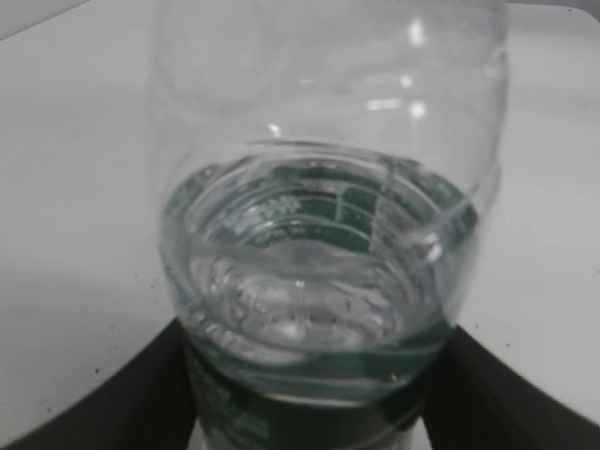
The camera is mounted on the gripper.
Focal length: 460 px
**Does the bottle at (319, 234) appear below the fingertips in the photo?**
no

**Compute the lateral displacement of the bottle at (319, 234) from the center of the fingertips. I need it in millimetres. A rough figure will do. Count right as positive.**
5

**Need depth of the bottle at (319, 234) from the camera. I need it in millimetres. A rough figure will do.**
207

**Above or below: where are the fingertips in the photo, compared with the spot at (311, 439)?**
above

